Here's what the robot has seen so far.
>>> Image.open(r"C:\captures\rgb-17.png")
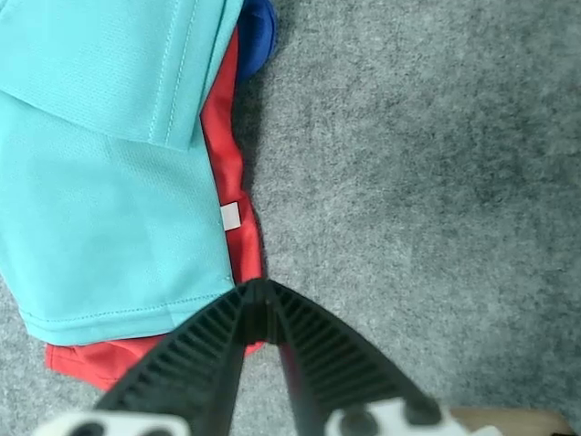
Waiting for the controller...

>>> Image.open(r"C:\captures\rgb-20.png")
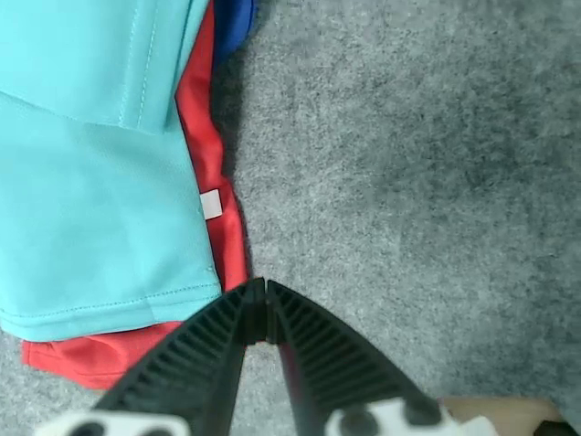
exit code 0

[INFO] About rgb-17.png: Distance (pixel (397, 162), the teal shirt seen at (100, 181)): 14.2 cm
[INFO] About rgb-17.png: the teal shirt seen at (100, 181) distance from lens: 18.5 cm
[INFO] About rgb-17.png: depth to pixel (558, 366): 19.4 cm
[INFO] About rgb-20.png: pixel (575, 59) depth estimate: 17.8 cm
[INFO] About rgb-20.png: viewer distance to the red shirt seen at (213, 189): 20.3 cm
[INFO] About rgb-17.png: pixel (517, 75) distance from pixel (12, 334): 33.6 cm
